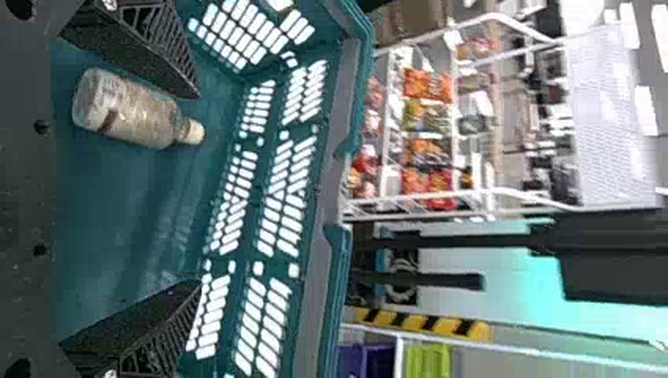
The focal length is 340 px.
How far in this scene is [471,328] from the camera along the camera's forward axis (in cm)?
180.3

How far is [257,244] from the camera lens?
16.09 inches

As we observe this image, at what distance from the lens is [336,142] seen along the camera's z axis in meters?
0.39

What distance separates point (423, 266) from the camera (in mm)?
2087

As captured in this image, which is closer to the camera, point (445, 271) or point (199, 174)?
point (199, 174)

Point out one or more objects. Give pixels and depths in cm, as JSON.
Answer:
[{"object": "bottle", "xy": [134, 112], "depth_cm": 37.2}]

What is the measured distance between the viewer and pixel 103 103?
345 mm

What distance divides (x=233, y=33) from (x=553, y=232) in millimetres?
1093

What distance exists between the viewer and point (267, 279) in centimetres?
37.7

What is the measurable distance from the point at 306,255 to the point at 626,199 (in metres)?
1.17

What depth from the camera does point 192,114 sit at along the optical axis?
489 mm

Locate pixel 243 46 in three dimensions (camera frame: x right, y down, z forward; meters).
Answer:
(-0.136, -0.201, 0.484)

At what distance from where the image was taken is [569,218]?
1.12 metres

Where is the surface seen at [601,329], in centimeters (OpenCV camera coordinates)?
(118.3, 64.4, 153.0)

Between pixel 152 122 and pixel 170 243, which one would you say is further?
pixel 170 243

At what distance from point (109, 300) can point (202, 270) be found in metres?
0.11

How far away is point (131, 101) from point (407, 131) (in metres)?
1.25

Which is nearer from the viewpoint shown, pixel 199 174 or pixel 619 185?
pixel 199 174
